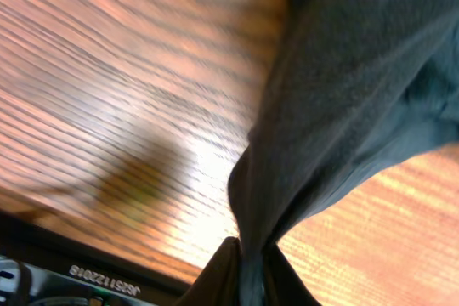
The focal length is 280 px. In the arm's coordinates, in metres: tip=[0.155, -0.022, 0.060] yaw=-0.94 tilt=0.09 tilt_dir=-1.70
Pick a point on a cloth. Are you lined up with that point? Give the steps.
Cloth: at (395, 81)
Going straight down, the gripper lands at: (241, 146)
Error right in the picture: about 0.084 m
Error up in the picture: about 0.037 m
Picture right, in the arm's axes = (cos(yaw), sin(yaw)) = (cos(-0.94), sin(-0.94)) = (0.590, -0.808)
Picture up, in the arm's axes = (-sin(yaw), cos(yaw)) = (0.808, 0.590)
Move = error right * picture right + error up * picture up = 0.084 * (0.590, -0.808) + 0.037 * (0.808, 0.590) = (0.079, -0.046) m
New position = tip + move = (0.155, -0.022) + (0.079, -0.046) = (0.234, -0.068) m
Length of the move = sqrt(0.079^2 + (-0.046)^2) = 0.091 m
Lined up (within 0.02 m)? 0.091 >= 0.02, so no
